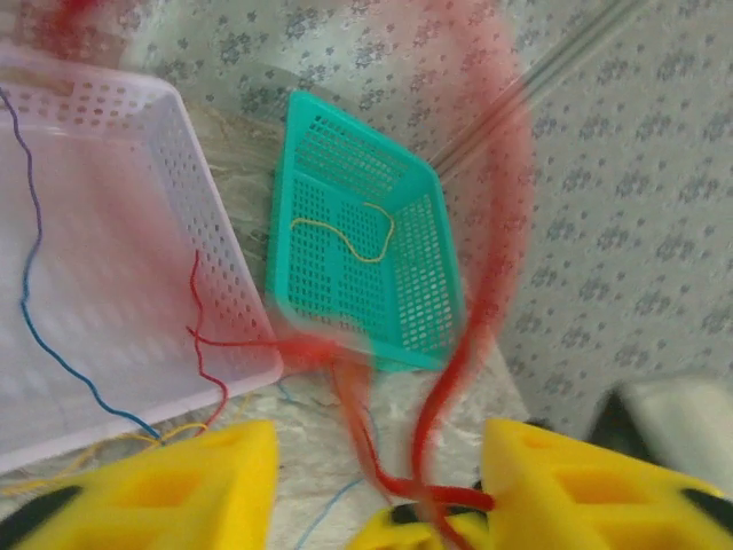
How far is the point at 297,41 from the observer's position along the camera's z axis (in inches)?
22.52

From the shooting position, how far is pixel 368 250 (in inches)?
26.27

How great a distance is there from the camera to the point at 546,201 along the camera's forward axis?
0.79 metres

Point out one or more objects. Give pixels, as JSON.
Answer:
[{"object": "red wire", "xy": [504, 195]}]

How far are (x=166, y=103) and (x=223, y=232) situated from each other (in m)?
0.17

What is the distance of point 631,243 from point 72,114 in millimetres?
749

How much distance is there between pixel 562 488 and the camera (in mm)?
65

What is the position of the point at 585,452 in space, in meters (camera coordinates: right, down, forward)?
(0.036, 0.029, 0.074)

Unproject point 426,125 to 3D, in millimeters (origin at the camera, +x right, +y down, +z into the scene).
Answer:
(99, -273, 816)

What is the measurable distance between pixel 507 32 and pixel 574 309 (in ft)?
1.49

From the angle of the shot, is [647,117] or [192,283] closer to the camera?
[192,283]

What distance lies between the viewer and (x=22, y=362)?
34.1 cm

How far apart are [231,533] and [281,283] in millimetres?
341

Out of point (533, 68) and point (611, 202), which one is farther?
point (533, 68)

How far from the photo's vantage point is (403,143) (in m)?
0.84

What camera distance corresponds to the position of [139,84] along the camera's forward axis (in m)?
0.45

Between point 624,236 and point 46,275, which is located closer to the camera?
point 46,275

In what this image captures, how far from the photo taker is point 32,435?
32.4cm
